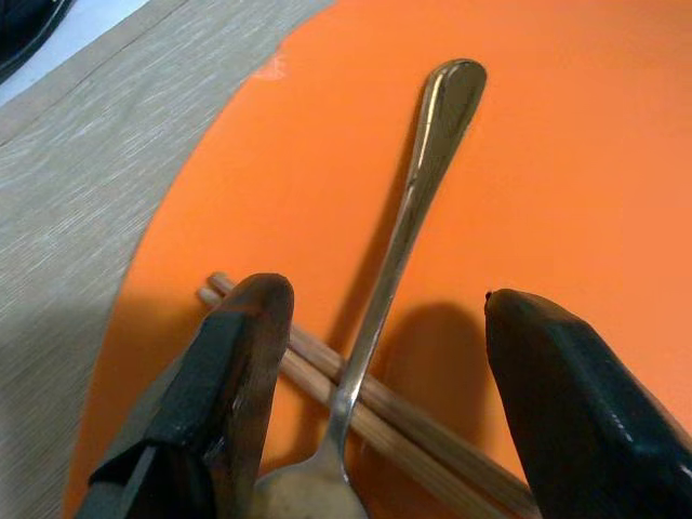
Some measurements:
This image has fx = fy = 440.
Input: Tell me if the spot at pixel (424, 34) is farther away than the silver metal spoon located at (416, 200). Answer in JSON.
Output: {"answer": true}
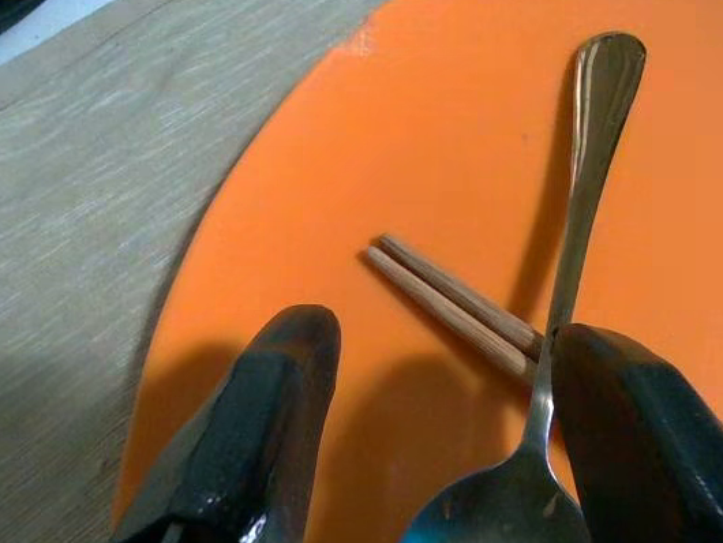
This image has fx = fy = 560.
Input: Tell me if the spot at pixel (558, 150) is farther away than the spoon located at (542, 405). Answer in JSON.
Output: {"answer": true}
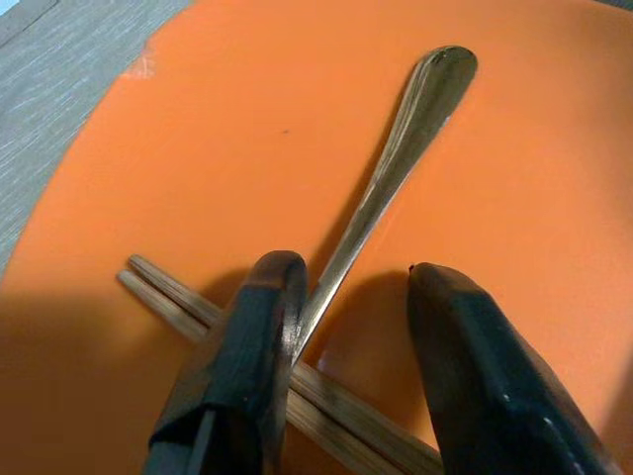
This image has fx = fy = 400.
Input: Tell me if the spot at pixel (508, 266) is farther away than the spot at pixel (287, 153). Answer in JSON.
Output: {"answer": false}
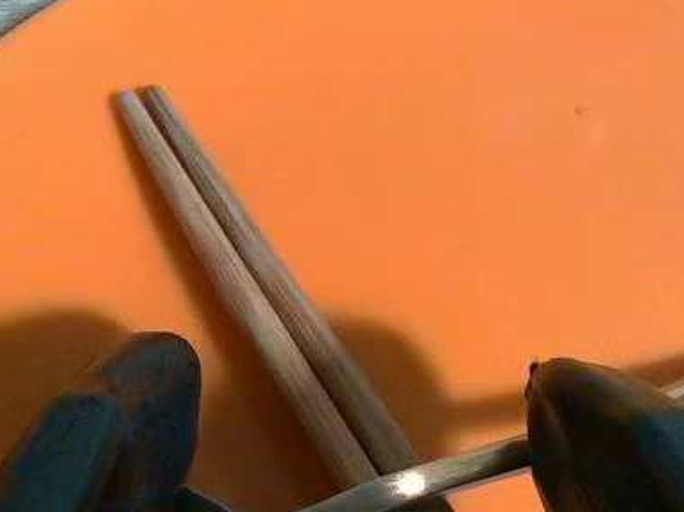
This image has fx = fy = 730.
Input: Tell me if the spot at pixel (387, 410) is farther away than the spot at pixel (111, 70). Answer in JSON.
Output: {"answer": false}
